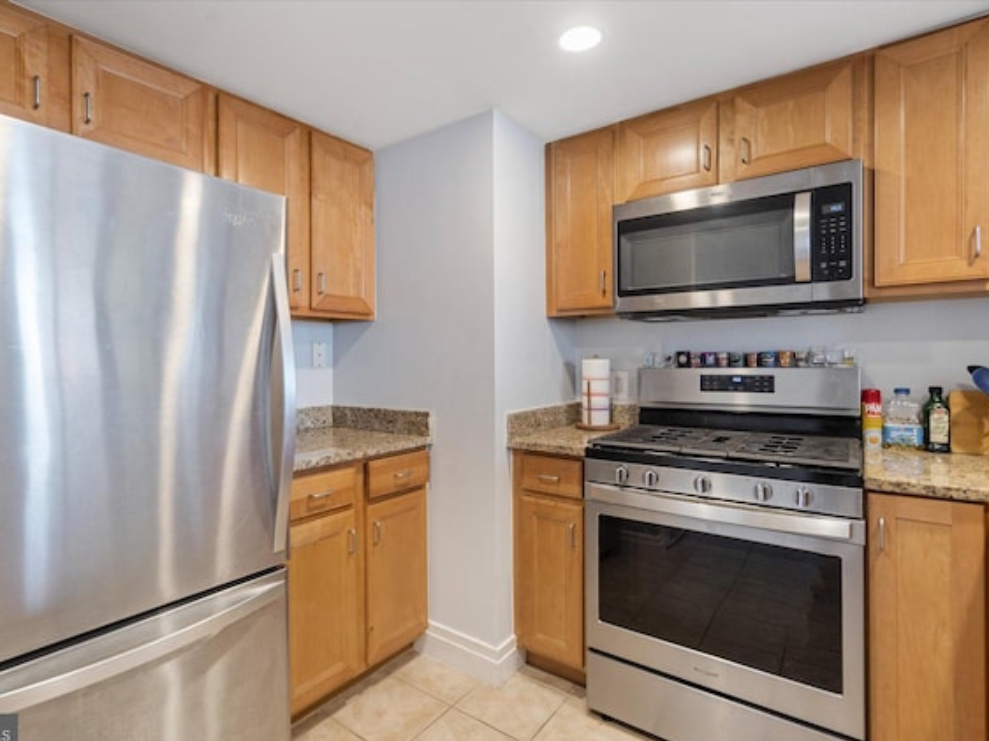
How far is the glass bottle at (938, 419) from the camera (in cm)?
178.6
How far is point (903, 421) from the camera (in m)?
1.877
